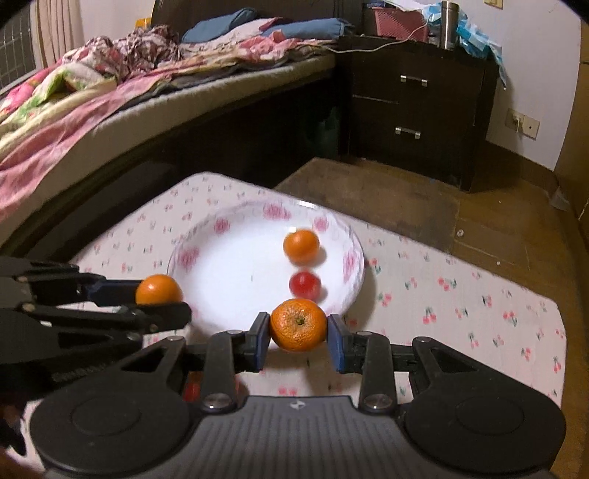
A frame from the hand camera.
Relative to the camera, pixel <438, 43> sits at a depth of 0.640 m.
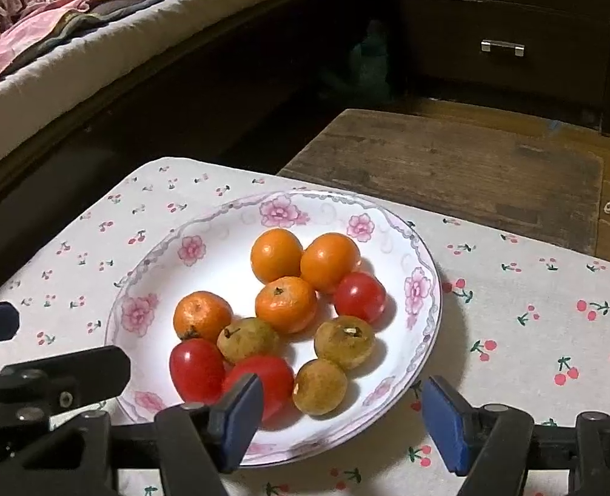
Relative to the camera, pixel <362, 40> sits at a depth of 0.883 m.
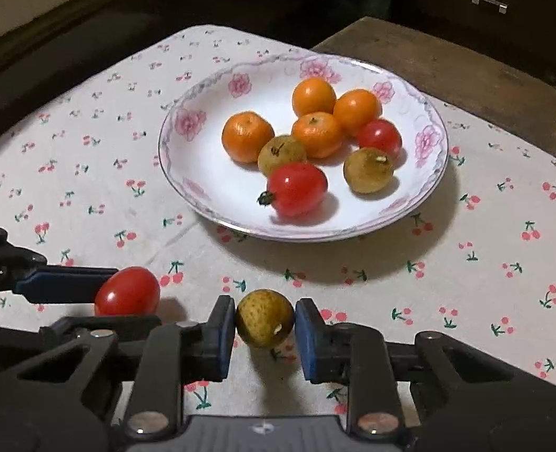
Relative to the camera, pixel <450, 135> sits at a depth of 0.266 m.
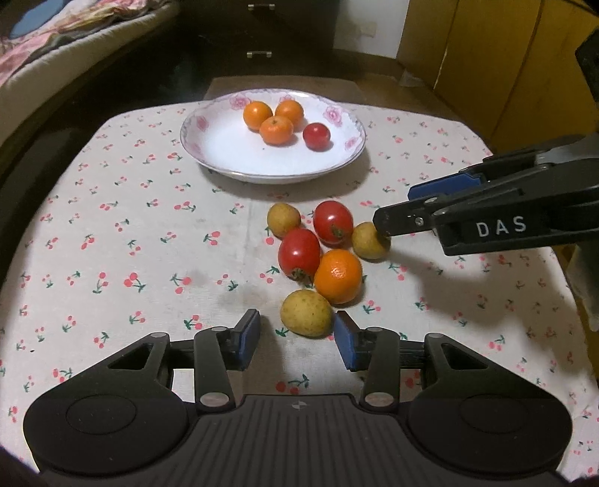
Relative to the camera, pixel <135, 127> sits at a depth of 0.300 m.
